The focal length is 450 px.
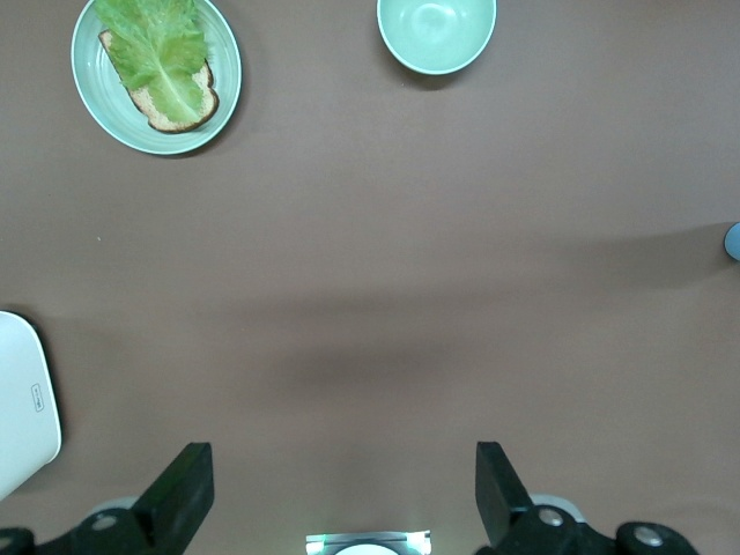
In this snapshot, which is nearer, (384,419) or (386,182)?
(386,182)

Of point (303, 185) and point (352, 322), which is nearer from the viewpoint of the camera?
point (303, 185)

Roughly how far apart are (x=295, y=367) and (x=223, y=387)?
0.358 feet

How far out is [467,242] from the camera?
0.609 m

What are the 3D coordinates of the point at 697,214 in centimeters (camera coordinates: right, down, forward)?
(44.4, -9.3, 60.8)

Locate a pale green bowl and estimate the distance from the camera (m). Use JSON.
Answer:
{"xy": [436, 32], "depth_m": 0.541}

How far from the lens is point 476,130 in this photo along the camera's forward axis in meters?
0.579

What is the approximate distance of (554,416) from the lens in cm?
66.7

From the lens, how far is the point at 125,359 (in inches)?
24.91

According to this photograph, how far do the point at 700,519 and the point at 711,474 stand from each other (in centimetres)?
8.1

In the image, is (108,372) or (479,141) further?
(108,372)

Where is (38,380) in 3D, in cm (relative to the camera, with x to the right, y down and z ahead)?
(-45.6, 13.4, 60.4)

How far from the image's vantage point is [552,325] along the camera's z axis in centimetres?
63.7

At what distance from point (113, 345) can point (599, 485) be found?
0.758 m

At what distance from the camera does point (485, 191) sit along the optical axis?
0.595 meters

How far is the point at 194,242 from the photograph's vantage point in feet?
1.969

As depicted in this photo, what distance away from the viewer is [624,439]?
0.679m

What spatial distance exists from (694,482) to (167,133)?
92.5cm
